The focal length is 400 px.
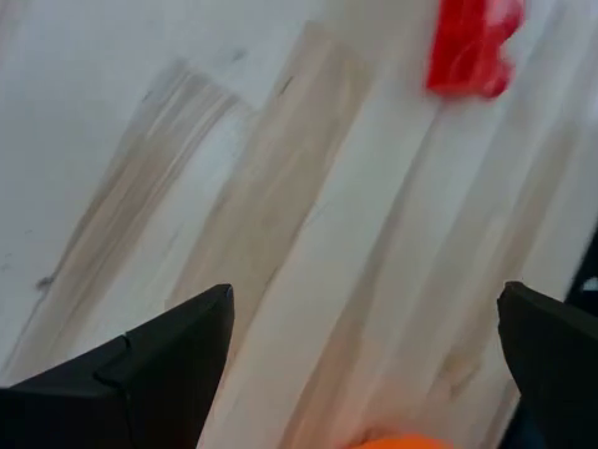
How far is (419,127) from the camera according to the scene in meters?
0.217

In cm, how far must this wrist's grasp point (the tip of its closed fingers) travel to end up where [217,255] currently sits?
9.4

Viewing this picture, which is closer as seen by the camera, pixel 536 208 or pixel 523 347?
pixel 523 347

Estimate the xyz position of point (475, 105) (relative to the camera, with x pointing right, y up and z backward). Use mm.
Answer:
(103, 70, -230)

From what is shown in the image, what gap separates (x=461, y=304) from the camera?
252 millimetres

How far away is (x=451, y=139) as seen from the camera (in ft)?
0.743

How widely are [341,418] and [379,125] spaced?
0.542 ft

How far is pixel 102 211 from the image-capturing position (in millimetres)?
165

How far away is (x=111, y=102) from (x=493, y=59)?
0.175 metres

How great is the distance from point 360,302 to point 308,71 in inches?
4.80

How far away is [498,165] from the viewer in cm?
24.5

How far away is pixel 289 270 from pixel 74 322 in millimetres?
93

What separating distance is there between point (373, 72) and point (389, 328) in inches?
5.55

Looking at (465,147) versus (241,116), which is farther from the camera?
(465,147)

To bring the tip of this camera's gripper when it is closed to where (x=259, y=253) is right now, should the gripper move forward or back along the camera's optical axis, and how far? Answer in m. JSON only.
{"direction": "forward", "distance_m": 0.085}

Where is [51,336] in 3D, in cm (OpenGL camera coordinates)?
(-9.7, -4.4, -16.5)

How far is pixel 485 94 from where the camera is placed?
0.664ft

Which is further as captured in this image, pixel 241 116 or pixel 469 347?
pixel 469 347

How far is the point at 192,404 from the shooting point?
84 mm

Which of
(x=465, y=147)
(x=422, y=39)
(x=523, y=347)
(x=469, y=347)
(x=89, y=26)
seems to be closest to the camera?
(x=523, y=347)

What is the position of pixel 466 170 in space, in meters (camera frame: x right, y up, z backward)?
(0.101, 0.032, -0.235)

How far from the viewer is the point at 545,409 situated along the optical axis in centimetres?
8.1

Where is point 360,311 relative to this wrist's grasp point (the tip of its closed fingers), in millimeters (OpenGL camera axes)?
(17, -28, -113)

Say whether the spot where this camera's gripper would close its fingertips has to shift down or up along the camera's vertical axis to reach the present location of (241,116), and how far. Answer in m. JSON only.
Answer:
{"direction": "up", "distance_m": 0.067}

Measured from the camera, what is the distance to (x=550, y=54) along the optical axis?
248mm

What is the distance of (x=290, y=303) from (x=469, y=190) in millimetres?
128

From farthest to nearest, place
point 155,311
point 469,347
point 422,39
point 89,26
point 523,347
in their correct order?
point 469,347 > point 422,39 > point 155,311 > point 89,26 > point 523,347
